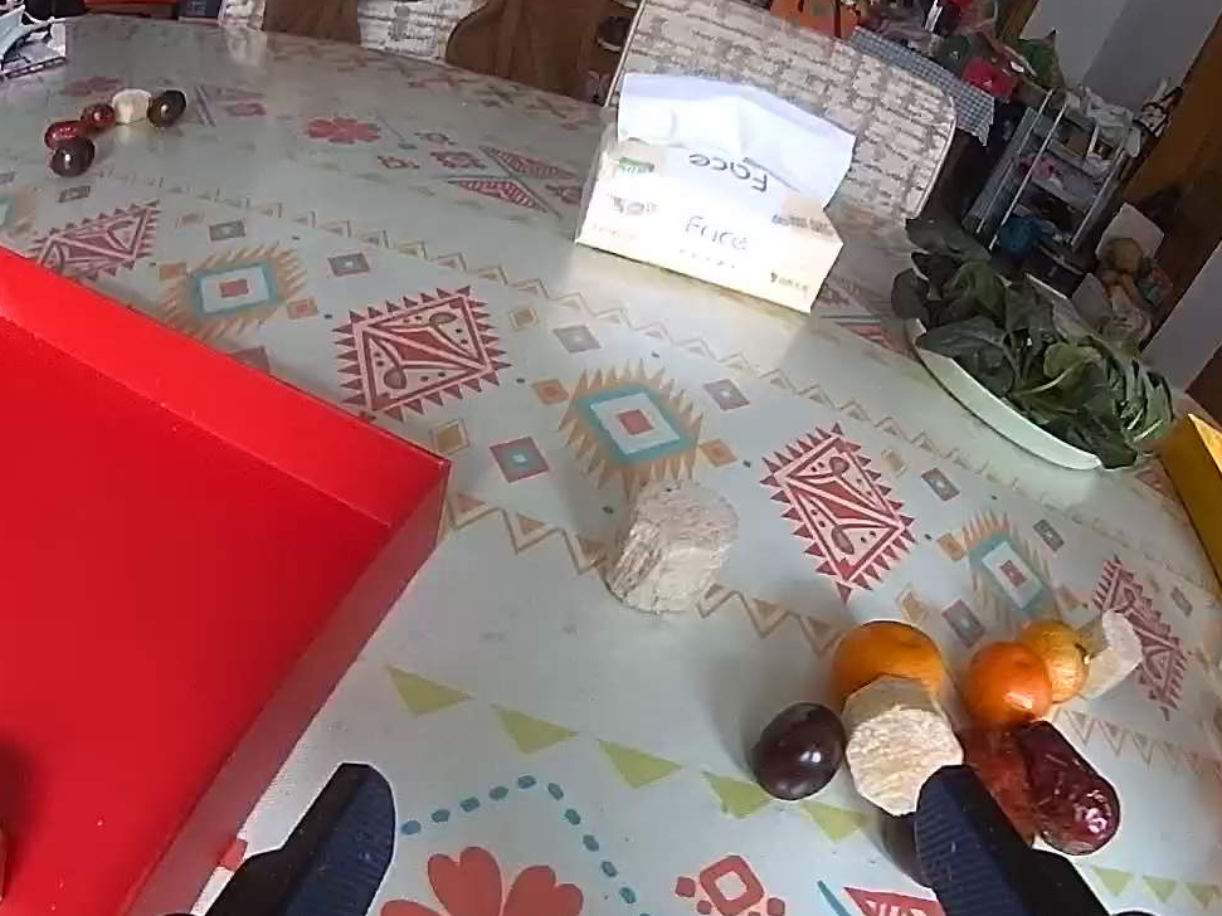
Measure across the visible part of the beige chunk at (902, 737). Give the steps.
Real span: about 3.1 cm
Endpoints: (850, 775), (941, 711)
Span in pixels = sqrt((941 - 850)^2 + (775 - 711)^2) = 111 px
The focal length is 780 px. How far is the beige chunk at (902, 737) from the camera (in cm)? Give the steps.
Depth = focal length * real span / span in pixels = 780 * 3.1 / 111 = 21.8 cm
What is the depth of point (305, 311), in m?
0.291
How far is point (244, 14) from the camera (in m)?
0.670
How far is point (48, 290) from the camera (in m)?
0.209
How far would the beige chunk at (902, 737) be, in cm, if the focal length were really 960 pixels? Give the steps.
Depth = focal length * real span / span in pixels = 960 * 3.1 / 111 = 26.8 cm
